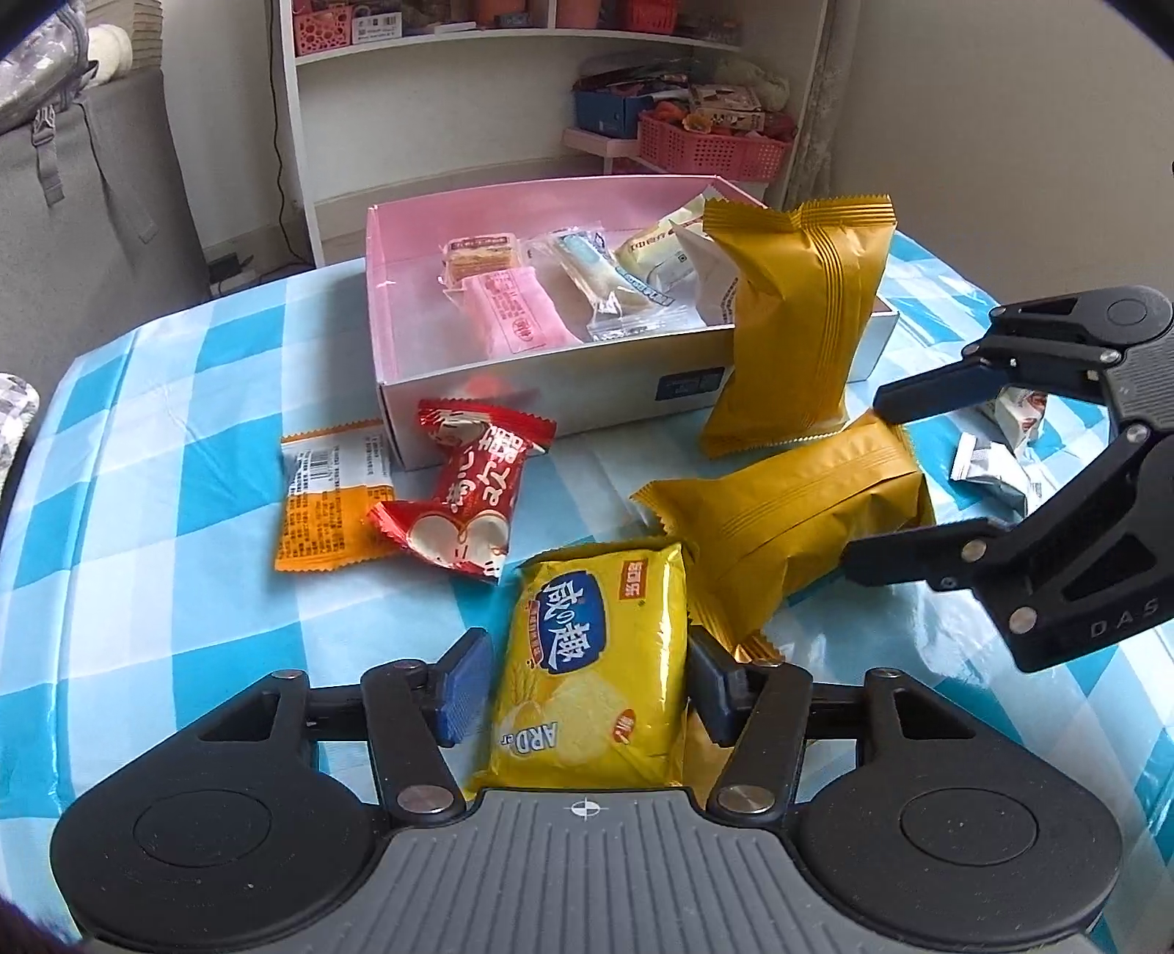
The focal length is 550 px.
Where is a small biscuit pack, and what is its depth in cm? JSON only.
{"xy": [481, 254], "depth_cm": 28.6}
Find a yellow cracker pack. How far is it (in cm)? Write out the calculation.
Position in the image: (599, 676)
Edge pixels: (504, 662), (685, 665)
Span in the image = sqrt((685 - 504)^2 + (665 - 662)^2) = 181 px
True span: about 4.7 cm
Distance from the camera = focal length * true span / span in the image = 550 * 4.7 / 181 = 14.3 cm
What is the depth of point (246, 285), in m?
0.884
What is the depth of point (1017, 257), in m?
0.694
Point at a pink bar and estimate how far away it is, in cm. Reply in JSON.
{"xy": [514, 312], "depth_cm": 23.7}
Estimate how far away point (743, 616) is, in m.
0.167
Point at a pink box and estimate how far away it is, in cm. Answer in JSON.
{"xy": [514, 382], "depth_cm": 19.8}
